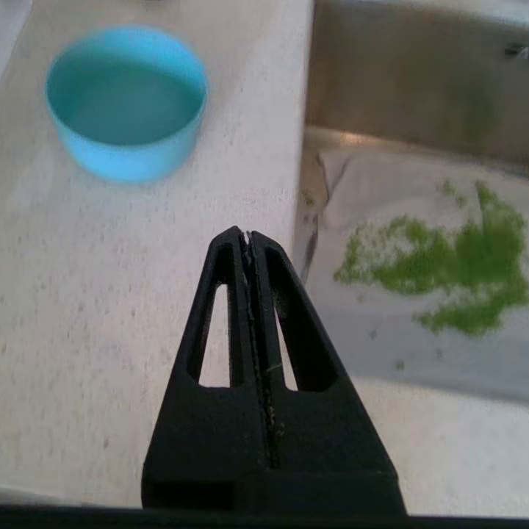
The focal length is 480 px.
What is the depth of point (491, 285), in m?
0.630
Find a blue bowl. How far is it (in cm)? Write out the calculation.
Position in the image: (126, 83)
Endpoints: (47, 103), (204, 103)
Span in the image = 204 - 47 = 157 px
Actual span ≈ 11.4 cm
Depth = focal length * actual span / span in the image = 480 * 11.4 / 157 = 34.9 cm
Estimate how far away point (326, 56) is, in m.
0.580
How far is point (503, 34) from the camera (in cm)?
52.1
